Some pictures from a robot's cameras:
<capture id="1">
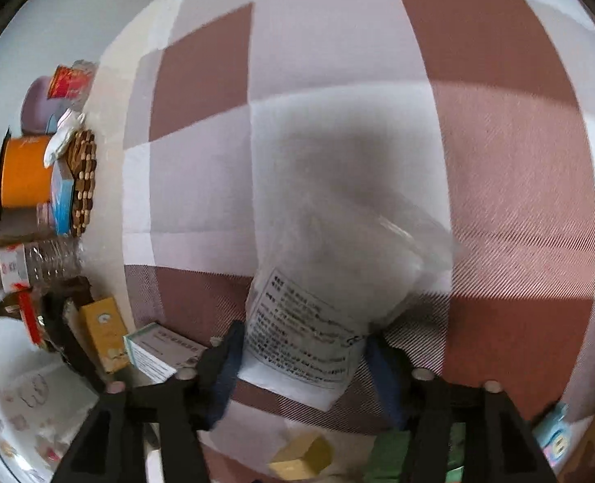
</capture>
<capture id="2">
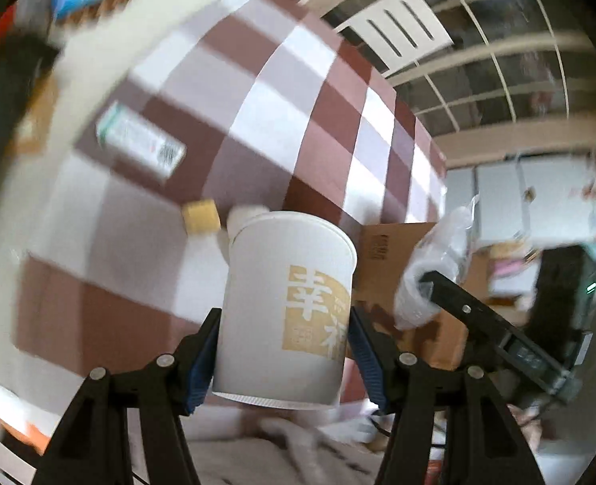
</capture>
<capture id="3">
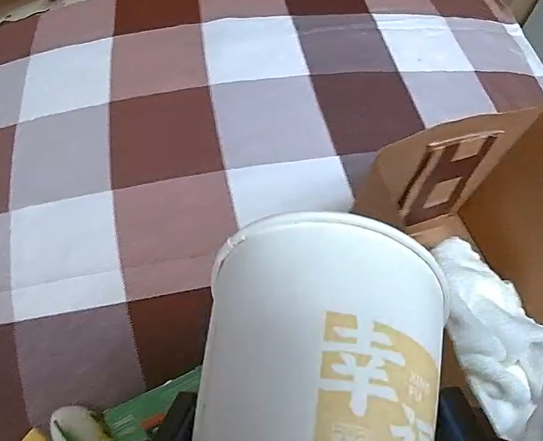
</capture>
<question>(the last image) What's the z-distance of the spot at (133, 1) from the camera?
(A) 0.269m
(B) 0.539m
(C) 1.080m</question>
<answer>B</answer>
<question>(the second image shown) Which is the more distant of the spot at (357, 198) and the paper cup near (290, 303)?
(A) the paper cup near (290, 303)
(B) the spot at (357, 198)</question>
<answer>B</answer>
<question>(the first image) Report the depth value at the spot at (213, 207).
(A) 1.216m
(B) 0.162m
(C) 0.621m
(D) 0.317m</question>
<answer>B</answer>
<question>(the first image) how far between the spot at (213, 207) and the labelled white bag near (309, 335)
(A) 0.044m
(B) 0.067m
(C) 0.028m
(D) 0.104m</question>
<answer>D</answer>
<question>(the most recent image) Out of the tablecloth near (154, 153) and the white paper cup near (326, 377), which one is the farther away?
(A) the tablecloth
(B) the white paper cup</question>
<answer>A</answer>
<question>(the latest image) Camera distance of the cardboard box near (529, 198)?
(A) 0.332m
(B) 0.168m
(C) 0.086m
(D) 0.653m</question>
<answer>A</answer>
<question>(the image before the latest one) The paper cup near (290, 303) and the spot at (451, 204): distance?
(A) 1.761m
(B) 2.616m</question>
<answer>A</answer>
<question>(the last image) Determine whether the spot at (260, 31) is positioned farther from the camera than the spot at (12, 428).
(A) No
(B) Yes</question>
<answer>B</answer>
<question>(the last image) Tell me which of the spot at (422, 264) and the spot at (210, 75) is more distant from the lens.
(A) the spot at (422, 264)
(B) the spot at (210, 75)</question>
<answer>B</answer>
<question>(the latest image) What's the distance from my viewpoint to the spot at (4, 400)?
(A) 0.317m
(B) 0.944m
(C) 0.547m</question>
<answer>A</answer>
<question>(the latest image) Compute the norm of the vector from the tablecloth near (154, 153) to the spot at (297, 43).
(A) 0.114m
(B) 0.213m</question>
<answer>B</answer>
